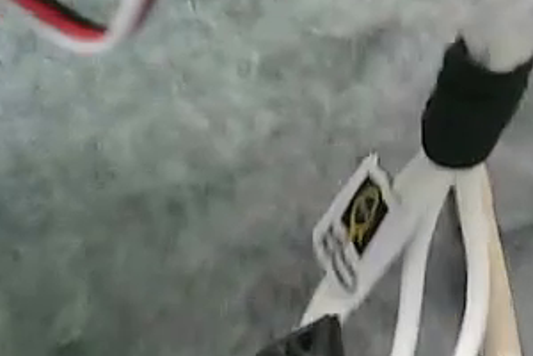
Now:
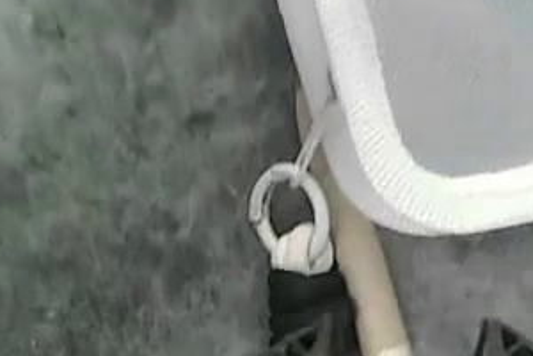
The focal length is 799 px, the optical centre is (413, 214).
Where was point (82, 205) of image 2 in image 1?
[276, 208]
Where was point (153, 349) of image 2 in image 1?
hidden
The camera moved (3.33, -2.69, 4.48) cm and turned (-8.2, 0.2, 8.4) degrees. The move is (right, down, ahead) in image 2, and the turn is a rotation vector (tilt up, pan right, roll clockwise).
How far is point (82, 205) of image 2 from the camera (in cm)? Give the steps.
Same point in image 1: (276, 208)
Lens distortion: small
Without the rotation = (276, 208) rotated by (8.2, -0.2, -8.4) degrees = (264, 114)
Disparity in x = 264 − 82 = 182 px
Pixels from centre = 264 − 413 = -149 px
Depth = (focal length × move right − pixels from centre × move ahead) / disparity = (799 × 3.33 − (-149) × 4.48) / 182 = (2660.67 − (-667.52)) / 182 = 3328.19 / 182 = 18.3 cm
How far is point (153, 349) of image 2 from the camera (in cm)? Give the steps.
Same point in image 1: hidden, so can't triangulate
Depth by eye ≈ 18.1 cm
